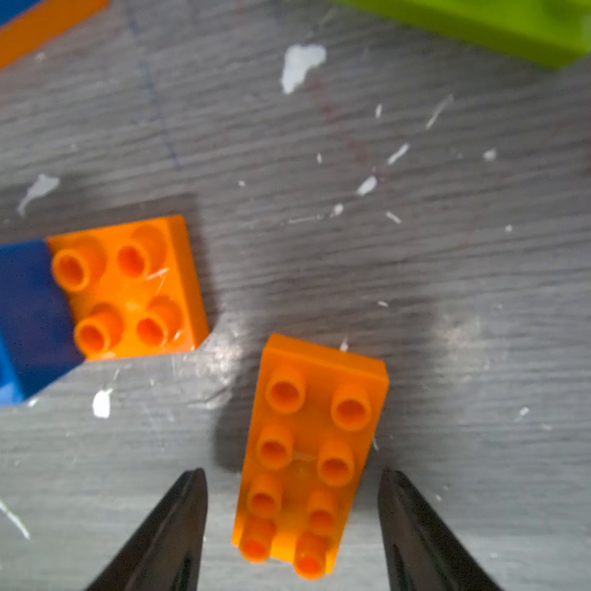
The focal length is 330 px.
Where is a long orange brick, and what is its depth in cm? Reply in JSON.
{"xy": [314, 449], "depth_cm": 8.4}
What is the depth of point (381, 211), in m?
0.076
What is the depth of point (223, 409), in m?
0.098
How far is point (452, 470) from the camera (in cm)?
9.2
